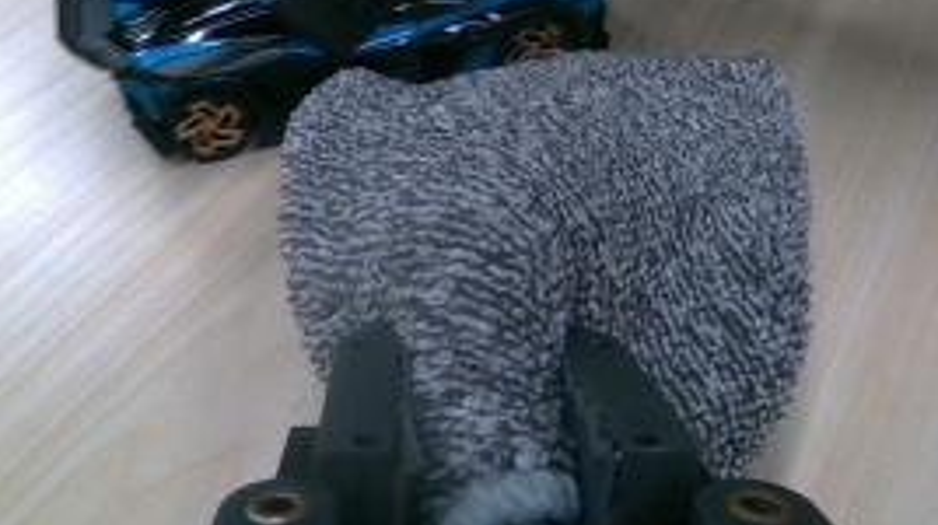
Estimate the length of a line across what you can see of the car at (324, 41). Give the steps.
Actual span ≈ 14.2 cm
Edges: (73, 50), (604, 31)
Apparent span = √((604 − 73)² + (50 − 31)²) = 531 px
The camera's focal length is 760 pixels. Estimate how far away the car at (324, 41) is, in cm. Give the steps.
Depth = focal length × actual span / apparent span = 760 × 14.2 / 531 = 20.3 cm
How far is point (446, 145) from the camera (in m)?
0.12
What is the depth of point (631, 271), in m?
0.10
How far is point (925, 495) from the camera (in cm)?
14.3
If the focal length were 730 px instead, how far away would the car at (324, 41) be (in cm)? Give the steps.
Depth = focal length × actual span / apparent span = 730 × 14.2 / 531 = 19.5 cm
